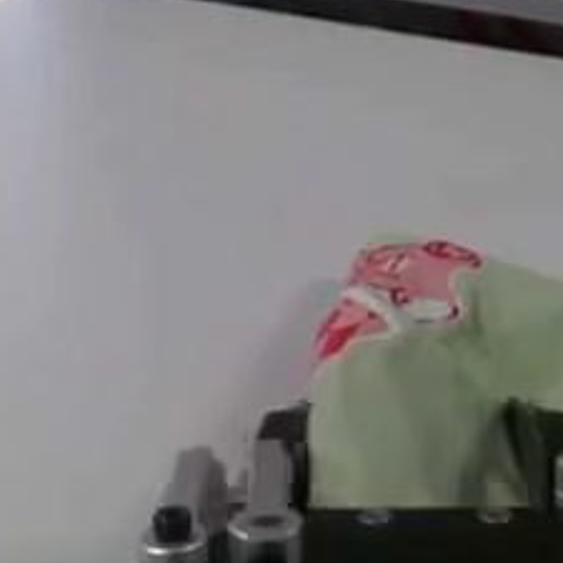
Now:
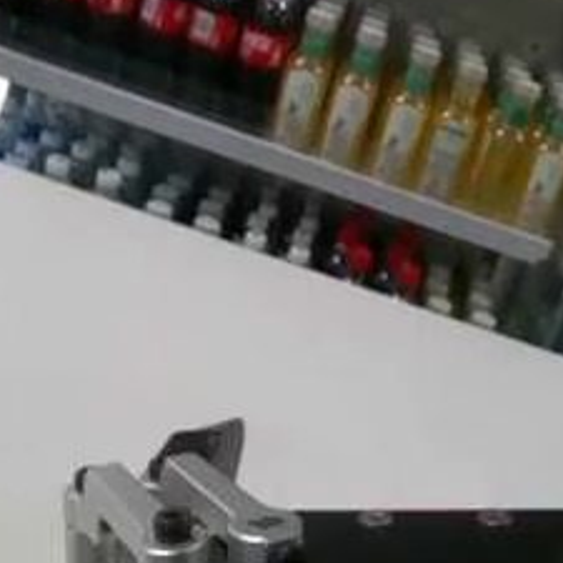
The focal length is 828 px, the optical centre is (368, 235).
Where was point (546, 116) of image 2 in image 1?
out of view
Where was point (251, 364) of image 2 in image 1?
[439, 138]
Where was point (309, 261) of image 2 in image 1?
hidden
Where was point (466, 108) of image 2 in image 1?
out of view
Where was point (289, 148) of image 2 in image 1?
out of view
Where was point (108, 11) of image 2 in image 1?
out of view
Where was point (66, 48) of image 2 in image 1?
out of view
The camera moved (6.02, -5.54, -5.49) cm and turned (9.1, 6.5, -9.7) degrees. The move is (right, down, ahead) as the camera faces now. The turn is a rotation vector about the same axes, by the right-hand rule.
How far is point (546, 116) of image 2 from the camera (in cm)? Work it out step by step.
Same point in image 1: out of view, so can't triangulate
Depth by eye ≈ 115.5 cm
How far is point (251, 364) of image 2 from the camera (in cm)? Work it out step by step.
Same point in image 1: (439, 138)
Lens distortion: small
With the camera's turn undone = (439, 138) rotated by (-9.1, -6.5, 9.7) degrees = (349, 275)
Parallax in x = 349 - 251 = 98 px
Pixels from centre = 349 - 368 = -19 px
Depth = (focal length × move right - pixels from centre × move ahead) / parallax = (828 × 6.02 - (-19) × (-5.49)) / 98 = (4984.56 - 104.31) / 98 = 4880.25 / 98 = 49.8 cm
